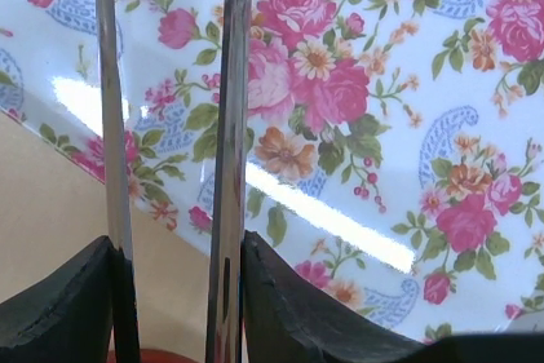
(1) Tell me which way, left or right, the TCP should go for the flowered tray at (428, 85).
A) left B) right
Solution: B
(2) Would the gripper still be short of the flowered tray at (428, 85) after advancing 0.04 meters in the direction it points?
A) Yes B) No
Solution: A
